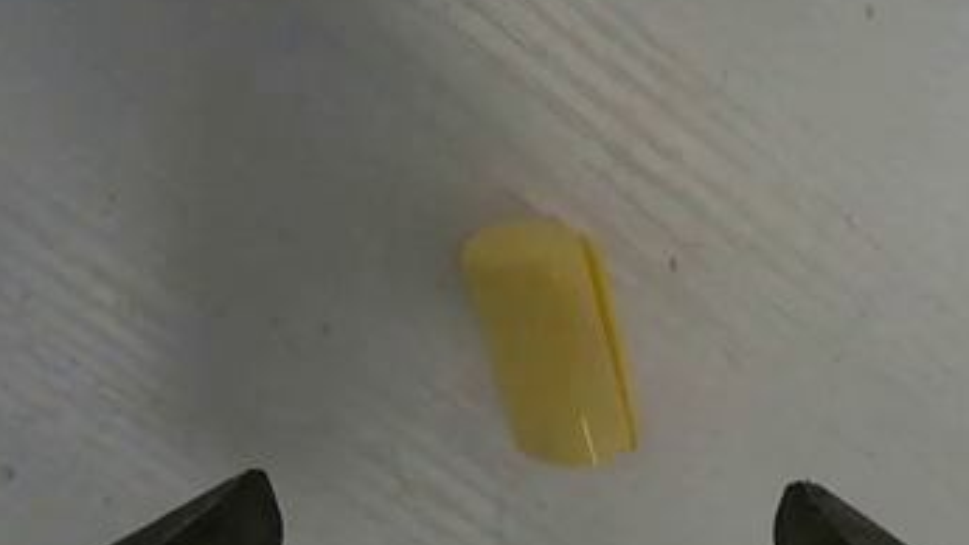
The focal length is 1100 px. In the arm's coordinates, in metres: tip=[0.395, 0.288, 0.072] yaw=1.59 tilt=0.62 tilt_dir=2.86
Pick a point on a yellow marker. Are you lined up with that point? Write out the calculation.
Yellow marker: at (535, 276)
Spot straight below the gripper: (478, 388)
Gap right in the image ~ 0.007 m
Gap up in the image ~ 0.024 m
Image right, in the arm's axes = (cos(yaw), sin(yaw)) = (cos(1.59), sin(1.59)) = (-0.019, 1.000)
Image up, in the arm's axes = (-sin(yaw), cos(yaw)) = (-1.000, -0.019)
Move = gap right * image right + gap up * image up = 0.007 * (-0.019, 1.000) + 0.024 * (-1.000, -0.019) = (-0.024, 0.007) m
New position = tip + move = (0.395, 0.288) + (-0.024, 0.007) = (0.371, 0.295) m
Length of the move = sqrt((-0.024)**2 + 0.007**2) = 0.025 m
Lined up (within 0.02 m)? 0.025 >= 0.02, so no
